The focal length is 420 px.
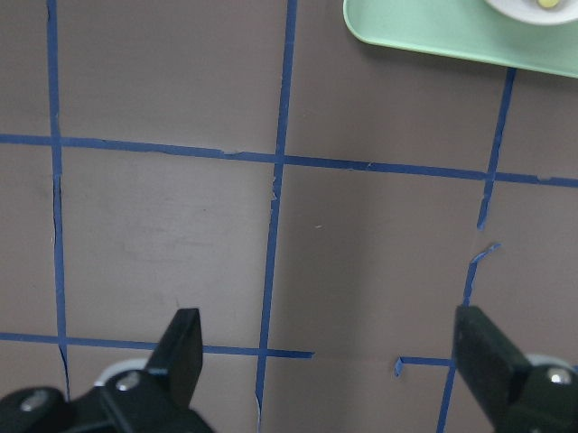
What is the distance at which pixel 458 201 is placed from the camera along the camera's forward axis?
1.587 ft

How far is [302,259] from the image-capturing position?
491mm

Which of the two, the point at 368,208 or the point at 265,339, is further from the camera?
the point at 265,339

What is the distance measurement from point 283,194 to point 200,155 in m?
0.100

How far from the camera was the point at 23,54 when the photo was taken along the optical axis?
1.411ft

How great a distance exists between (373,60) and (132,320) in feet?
1.319

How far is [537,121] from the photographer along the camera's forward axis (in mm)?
467

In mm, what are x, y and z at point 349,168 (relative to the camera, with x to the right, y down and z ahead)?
(59, -52, 470)

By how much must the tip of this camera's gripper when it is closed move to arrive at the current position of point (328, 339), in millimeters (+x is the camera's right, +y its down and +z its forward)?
(27, 114, 356)

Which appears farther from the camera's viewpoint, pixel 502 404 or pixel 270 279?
pixel 270 279

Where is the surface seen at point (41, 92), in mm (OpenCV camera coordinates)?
(-265, -128, 439)

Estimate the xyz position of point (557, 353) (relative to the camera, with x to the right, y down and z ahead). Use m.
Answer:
(0.331, 0.175, 0.533)

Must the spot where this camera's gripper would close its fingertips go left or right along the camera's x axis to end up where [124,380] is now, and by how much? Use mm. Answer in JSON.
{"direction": "left", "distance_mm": 51}

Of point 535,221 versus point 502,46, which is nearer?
point 502,46

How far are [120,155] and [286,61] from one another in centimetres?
20.4

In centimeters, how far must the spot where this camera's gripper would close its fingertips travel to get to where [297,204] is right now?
32.1

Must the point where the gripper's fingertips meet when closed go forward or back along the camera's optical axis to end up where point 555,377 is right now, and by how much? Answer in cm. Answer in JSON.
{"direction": "back", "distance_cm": 6.3}

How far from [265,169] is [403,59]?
187 mm

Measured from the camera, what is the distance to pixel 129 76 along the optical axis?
0.439 metres

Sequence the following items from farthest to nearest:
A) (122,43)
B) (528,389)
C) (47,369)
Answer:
(47,369)
(122,43)
(528,389)

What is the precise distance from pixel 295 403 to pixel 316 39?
433mm

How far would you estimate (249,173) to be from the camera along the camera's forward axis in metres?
0.466

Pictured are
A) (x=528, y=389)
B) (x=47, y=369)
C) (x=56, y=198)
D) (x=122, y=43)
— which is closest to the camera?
(x=528, y=389)

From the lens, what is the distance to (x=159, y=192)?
0.466m

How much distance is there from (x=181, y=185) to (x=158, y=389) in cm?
38.7

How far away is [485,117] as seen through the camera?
0.464m

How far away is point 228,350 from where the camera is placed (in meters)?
0.513
